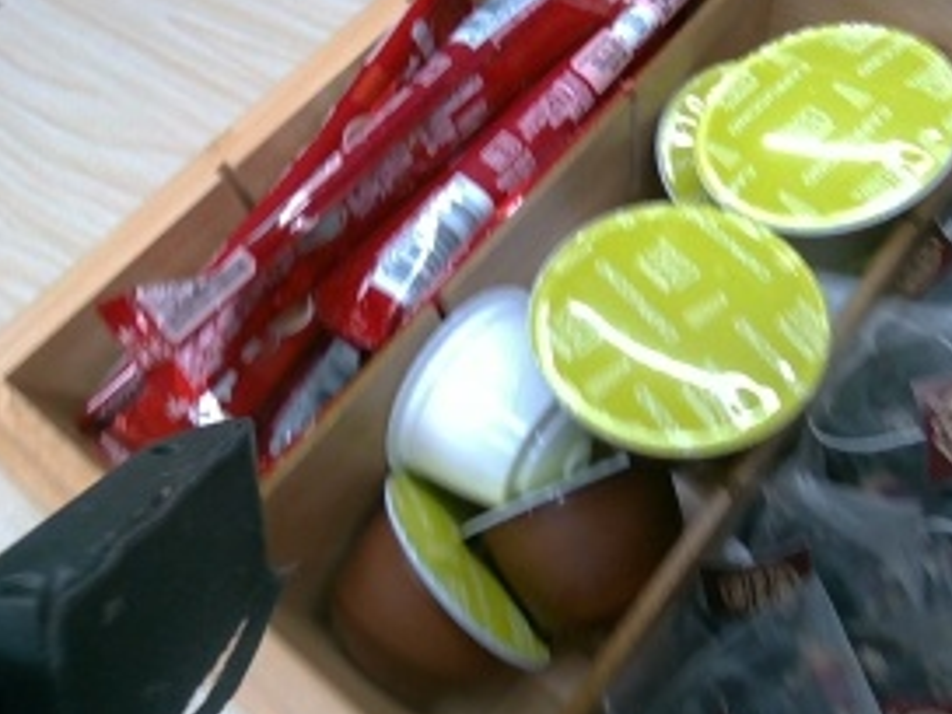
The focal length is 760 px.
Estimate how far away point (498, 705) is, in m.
0.177
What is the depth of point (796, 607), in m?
0.140
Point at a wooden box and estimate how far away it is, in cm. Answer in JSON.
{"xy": [12, 383], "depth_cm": 16.4}
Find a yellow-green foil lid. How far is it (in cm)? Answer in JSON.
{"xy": [677, 299], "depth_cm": 13.8}
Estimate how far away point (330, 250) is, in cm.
16.9
